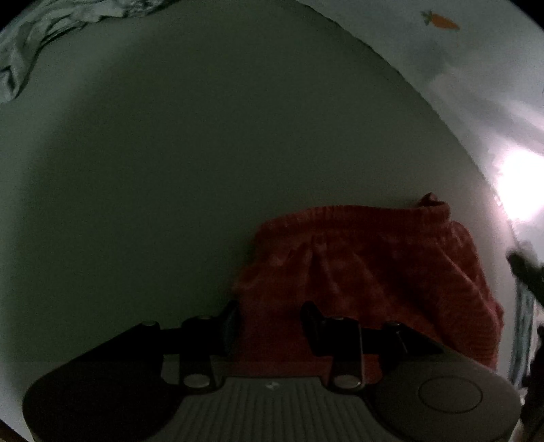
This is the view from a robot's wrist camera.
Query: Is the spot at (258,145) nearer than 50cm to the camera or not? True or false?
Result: True
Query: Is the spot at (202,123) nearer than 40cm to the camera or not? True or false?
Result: True
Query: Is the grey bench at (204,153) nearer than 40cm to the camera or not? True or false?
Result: True
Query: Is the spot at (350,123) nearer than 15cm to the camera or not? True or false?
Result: False
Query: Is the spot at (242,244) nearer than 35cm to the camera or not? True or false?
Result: True
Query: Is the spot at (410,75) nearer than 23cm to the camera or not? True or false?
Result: False
